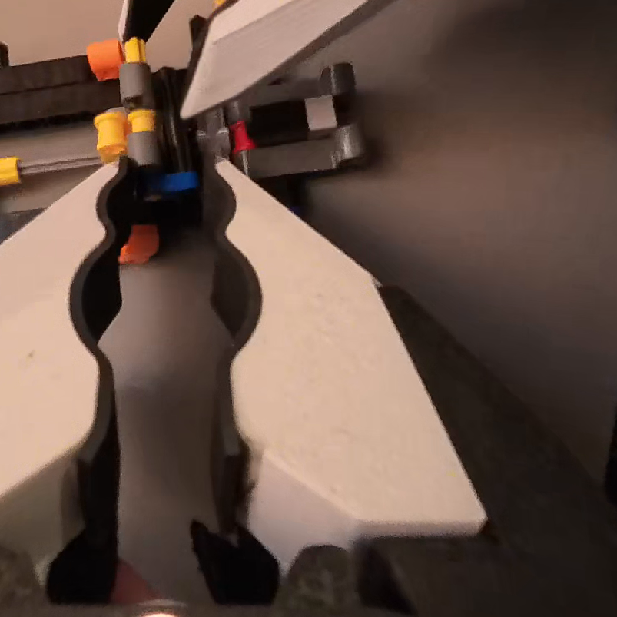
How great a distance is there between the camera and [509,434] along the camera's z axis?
0.267 feet

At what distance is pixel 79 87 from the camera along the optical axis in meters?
0.146

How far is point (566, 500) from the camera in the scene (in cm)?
7.6

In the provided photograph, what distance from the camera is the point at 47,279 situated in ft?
0.290

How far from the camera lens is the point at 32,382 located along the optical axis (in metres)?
0.074

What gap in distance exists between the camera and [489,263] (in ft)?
0.536

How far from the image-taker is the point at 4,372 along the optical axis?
7.4 centimetres

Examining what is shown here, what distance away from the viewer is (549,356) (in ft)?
0.528
